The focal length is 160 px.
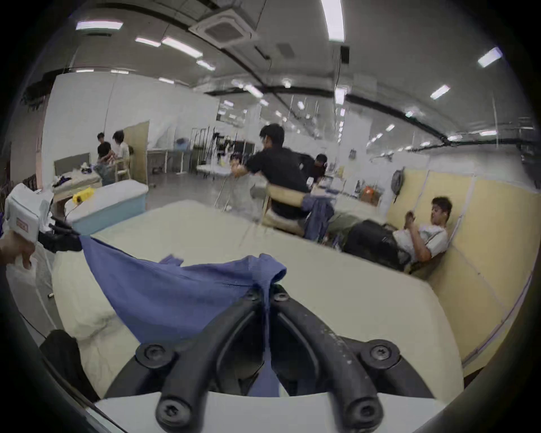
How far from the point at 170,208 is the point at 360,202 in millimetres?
2817

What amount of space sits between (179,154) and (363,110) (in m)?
6.859

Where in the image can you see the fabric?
(264, 290)

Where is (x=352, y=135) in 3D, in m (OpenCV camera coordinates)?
(3.164, -3.174, 5.168)

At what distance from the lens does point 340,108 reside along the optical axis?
508.7 centimetres

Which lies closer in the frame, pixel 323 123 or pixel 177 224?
pixel 177 224

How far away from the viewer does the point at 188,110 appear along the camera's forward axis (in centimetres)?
431.3

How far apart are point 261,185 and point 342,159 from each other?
4879 millimetres

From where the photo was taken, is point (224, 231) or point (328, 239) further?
point (328, 239)

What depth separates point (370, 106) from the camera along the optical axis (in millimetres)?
4027

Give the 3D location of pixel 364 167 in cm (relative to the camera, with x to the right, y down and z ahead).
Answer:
(366.1, -193.0, 538.0)

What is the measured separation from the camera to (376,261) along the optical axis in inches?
45.48

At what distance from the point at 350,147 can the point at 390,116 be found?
7.715ft

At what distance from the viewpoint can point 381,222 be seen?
1714 mm

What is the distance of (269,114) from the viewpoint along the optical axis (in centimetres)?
639.9

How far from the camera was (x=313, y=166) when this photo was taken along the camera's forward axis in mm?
3055

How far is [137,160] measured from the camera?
2483mm
